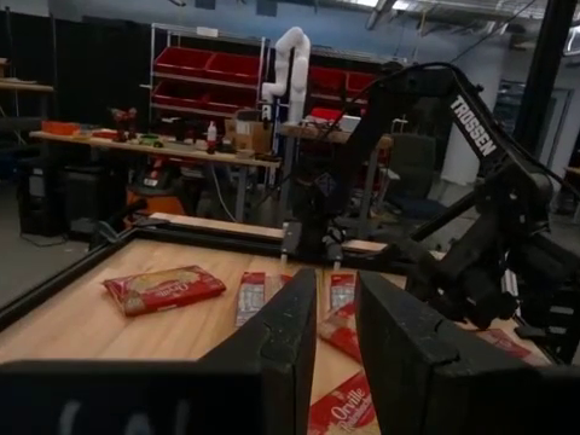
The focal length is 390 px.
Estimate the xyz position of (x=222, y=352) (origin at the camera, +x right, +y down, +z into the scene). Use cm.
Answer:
(-1.1, 2.1, 6.2)

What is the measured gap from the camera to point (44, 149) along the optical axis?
295.0cm

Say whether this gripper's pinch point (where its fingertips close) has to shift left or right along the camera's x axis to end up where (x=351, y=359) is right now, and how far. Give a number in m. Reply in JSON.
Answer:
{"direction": "right", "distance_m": 0.065}

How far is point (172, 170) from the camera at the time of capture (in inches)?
115.89

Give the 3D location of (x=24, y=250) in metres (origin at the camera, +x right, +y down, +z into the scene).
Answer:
(-1.733, 0.218, 2.602)

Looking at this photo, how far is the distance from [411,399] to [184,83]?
12.936 ft

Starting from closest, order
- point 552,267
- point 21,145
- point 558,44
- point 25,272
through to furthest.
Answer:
point 552,267, point 558,44, point 25,272, point 21,145

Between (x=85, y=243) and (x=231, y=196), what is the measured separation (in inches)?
46.42

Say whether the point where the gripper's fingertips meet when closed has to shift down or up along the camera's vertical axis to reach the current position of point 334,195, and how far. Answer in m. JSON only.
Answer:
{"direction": "up", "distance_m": 0.062}

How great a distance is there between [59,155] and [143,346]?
2.97m

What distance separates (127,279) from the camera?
0.61 meters

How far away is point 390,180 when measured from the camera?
3.33 metres

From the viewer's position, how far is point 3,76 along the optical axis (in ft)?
11.37

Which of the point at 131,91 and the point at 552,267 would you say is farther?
the point at 131,91

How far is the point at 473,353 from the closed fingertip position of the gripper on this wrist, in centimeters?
5.0

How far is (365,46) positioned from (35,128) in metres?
3.63

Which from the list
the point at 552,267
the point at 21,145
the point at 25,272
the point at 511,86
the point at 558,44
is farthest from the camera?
the point at 511,86

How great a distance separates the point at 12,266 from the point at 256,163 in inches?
64.34

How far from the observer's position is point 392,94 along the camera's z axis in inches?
23.66

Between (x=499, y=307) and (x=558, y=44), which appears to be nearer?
(x=499, y=307)

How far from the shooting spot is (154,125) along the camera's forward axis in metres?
3.31

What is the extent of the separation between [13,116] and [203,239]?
11.810 feet

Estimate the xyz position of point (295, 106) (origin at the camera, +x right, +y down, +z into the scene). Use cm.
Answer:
(4.0, -77.0, 273.4)

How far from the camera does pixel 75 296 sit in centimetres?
56.7

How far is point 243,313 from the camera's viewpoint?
1.819ft

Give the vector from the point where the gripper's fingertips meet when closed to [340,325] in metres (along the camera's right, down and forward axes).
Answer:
(0.059, 0.137, 0.457)

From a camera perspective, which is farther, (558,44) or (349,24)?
(349,24)
